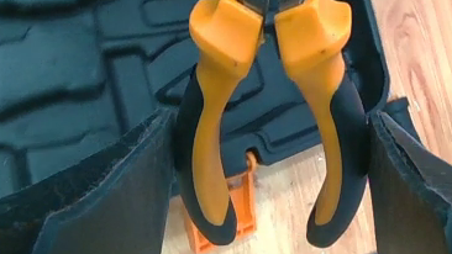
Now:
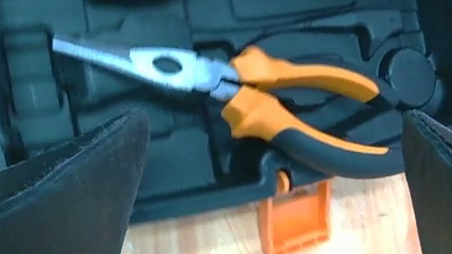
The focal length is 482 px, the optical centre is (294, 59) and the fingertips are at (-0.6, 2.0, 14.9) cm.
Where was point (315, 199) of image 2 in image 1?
[239, 192]
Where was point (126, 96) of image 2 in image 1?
[33, 106]
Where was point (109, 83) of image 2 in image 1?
[15, 94]
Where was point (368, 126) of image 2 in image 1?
[282, 119]
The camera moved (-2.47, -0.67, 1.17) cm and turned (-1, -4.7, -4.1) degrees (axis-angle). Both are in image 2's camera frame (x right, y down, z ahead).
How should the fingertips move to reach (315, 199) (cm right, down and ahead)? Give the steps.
Same point in image 1: (239, 192)
Lens distortion: small
With the camera's turn undone = (239, 192) rotated by (1, 4.7, 4.1) degrees = (270, 179)
Disparity in x = 270 − 315 = -45 px
Pixels from centre = 270 − 294 = -24 px
Depth = (focal length × move right − pixels from centre × move ahead) / disparity = (482 × (-2.47) − (-24) × 1.17) / (-45) = (-1190.54 − (-28.08)) / (-45) = -1162.46 / (-45) = 25.8 cm
Right of the camera = (x − centre x) × depth / focal length = (315 − 294) × 25.8 / 482 = 1.1 cm
Down from the camera = (y − centre y) × depth / focal length = (199 − 59) × 25.8 / 482 = 7.5 cm
From the fingertips = (right, down, depth) − fingertips = (1.1, 7.5, 25.8) − (-0.6, 2.0, 14.9) = (1.7, 5.5, 10.9) cm
Would closing now pinch that exact spot? no
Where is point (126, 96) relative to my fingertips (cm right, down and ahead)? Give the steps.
Same point in image 1: (33, 106)
Lens distortion: small
With the camera's turn undone = (33, 106) rotated by (1, 4.7, 4.1) degrees = (80, 79)
Disparity in x = 80 − 126 = -46 px
Pixels from centre = 80 − 294 = -214 px
Depth = (focal length × move right − pixels from centre × move ahead) / disparity = (482 × (-2.47) − (-214) × 1.17) / (-46) = (-1190.54 − (-250.38)) / (-46) = -940.16 / (-46) = 20.4 cm
Right of the camera = (x − centre x) × depth / focal length = (126 − 294) × 20.4 / 482 = -7.1 cm
Down from the camera = (y − centre y) × depth / focal length = (96 − 59) × 20.4 / 482 = 1.6 cm
From the fingertips = (right, down, depth) − fingertips = (-7.1, 1.6, 20.4) − (-0.6, 2.0, 14.9) = (-6.5, -0.4, 5.5) cm
Would closing now pinch that exact spot? no
